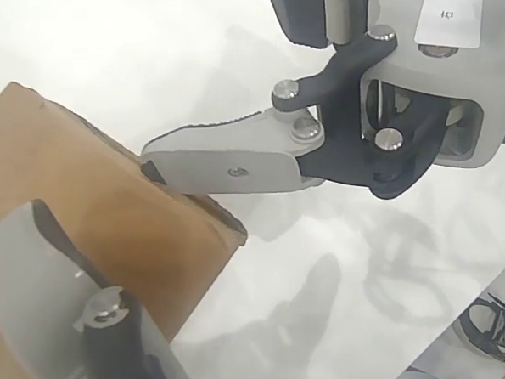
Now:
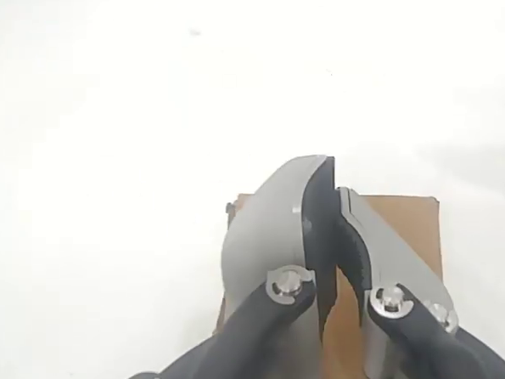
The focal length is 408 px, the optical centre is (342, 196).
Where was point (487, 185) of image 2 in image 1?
[209, 70]
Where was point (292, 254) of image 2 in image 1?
moved
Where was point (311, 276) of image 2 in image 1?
moved
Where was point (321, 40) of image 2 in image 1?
out of view
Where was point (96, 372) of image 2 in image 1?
out of view
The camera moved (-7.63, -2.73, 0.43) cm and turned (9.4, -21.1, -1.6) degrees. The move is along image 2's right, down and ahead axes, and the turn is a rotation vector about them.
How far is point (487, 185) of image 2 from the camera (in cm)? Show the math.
In image 1: (209, 70)
Lens distortion: small
With the camera's turn undone = (209, 70) rotated by (-9.4, 21.1, 1.6) degrees = (368, 144)
Shift in x = 368 - 487 = -119 px
Pixels from centre = 368 - 342 = 26 px
Depth = (focal length * move right - pixels from centre * move ahead) / shift = (408 * (-7.63) - 26 * 0.43) / (-119) = (-3113.04 - 11.18) / (-119) = -3124.22 / (-119) = 26.3 cm
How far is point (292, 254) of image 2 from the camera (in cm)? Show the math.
In image 1: it moved, so can't triangulate
Depth by eye ≈ 10.5 cm
